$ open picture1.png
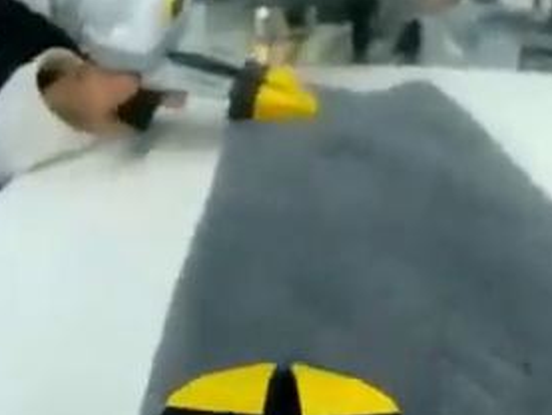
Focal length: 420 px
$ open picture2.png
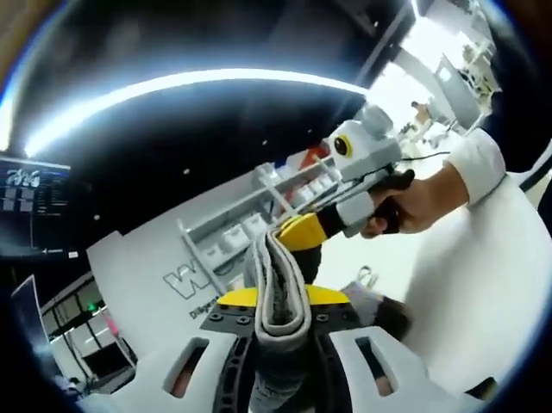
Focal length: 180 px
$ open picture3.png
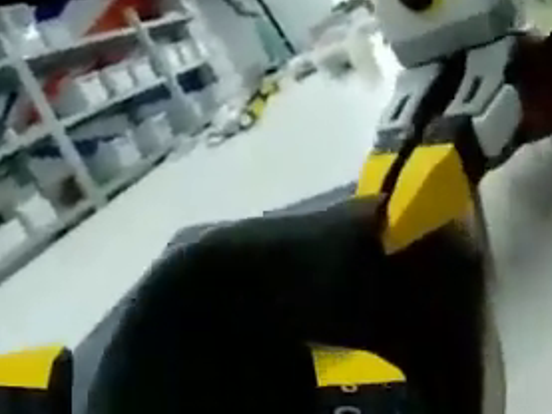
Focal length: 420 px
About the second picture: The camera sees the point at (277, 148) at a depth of 398 centimeters.
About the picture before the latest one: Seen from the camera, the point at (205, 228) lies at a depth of 244 centimeters.
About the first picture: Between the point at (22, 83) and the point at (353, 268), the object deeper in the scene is the point at (22, 83).
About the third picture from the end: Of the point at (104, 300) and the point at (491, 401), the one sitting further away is the point at (104, 300).
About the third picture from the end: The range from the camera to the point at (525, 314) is 15 centimeters.
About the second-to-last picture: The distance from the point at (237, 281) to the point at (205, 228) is 86 centimeters.
